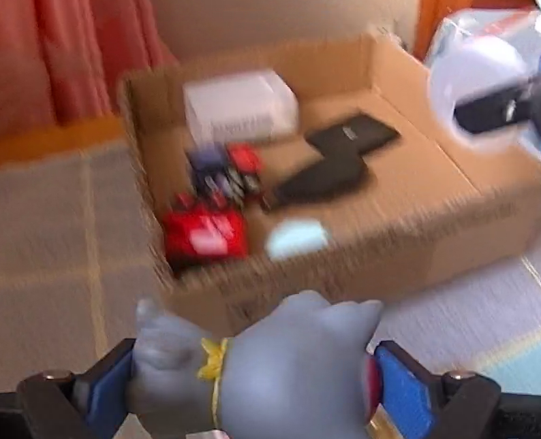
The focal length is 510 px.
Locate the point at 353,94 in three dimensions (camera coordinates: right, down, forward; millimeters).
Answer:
(84, -127, 499)

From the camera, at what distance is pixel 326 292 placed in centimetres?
27.7

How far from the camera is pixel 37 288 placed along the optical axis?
322 mm

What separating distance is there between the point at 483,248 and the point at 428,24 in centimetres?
97.0

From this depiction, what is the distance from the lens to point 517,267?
34.2 centimetres

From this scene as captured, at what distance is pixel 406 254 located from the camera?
0.28m

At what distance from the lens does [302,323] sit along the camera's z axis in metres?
0.13

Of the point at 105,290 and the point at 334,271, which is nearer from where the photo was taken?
the point at 334,271

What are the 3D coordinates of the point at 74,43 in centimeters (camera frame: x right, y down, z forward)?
(-22.0, -20.0, 52.0)

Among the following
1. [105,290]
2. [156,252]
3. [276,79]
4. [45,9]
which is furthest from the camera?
[45,9]

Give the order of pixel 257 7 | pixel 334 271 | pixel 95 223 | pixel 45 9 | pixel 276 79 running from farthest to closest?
1. pixel 257 7
2. pixel 45 9
3. pixel 276 79
4. pixel 95 223
5. pixel 334 271

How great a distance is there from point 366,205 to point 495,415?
0.29 m

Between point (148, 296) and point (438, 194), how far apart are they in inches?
8.84

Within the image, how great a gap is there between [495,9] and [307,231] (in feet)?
3.46

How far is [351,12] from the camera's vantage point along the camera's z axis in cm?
120.7

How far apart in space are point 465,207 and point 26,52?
0.48 meters

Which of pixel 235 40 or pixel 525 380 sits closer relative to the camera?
pixel 525 380

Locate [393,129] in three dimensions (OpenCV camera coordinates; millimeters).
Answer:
(106, -78, 426)

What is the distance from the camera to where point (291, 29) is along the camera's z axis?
1.19 metres

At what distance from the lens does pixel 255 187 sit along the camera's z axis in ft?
1.13

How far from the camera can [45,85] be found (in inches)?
21.08

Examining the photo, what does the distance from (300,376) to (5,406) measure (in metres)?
0.07

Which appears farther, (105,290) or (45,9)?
(45,9)
